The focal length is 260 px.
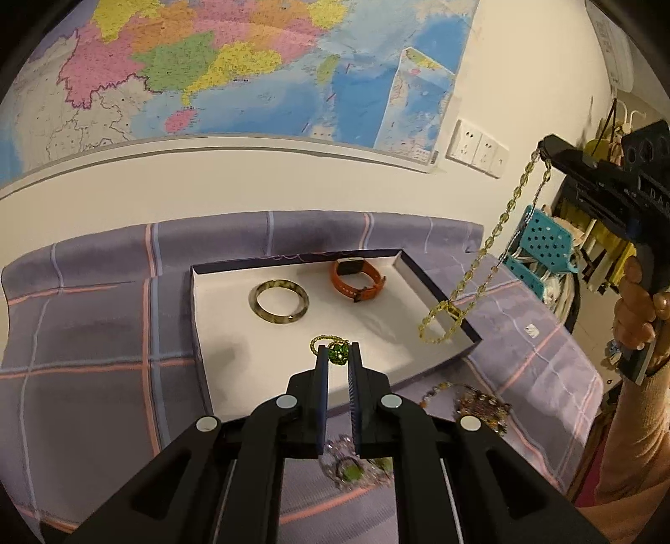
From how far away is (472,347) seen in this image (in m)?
0.269

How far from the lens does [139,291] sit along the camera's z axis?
0.750 feet

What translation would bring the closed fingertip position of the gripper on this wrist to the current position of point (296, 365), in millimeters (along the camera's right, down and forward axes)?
(-36, 36, 99)

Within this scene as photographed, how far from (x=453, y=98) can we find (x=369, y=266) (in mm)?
357

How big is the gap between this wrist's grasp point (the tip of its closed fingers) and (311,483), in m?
0.115

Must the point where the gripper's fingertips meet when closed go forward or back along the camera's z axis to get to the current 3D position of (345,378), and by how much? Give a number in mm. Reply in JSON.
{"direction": "forward", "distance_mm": 102}

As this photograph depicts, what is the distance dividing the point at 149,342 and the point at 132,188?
0.647ft

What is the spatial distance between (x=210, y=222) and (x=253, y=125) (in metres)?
0.140

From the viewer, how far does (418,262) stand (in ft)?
1.407

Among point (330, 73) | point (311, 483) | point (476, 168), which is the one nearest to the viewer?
point (311, 483)

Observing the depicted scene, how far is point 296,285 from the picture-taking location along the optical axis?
296 mm

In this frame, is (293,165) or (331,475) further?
(293,165)

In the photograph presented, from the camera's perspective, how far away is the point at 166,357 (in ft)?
0.629

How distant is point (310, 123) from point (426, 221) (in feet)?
1.043

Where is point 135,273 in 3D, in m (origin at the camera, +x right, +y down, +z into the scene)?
(-0.267, -0.021, 0.265)

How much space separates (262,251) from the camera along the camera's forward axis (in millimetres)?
359

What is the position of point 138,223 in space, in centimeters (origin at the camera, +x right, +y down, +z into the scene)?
(-26.5, -8.8, 26.1)

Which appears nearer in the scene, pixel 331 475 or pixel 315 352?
pixel 331 475

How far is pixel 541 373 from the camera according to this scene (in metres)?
0.289

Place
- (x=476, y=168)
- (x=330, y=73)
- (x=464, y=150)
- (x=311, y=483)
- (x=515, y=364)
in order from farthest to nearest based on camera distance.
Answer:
(x=476, y=168)
(x=464, y=150)
(x=515, y=364)
(x=330, y=73)
(x=311, y=483)

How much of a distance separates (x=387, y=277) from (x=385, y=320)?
0.286 ft

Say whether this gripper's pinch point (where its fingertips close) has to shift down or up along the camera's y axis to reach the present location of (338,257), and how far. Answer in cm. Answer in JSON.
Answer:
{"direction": "up", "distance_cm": 7.7}

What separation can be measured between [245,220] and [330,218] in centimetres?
13.3

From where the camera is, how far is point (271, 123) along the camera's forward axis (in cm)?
26.6

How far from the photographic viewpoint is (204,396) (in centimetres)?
15.6

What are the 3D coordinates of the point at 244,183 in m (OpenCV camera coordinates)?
(-0.122, -0.141, 0.309)

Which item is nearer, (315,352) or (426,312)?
(315,352)
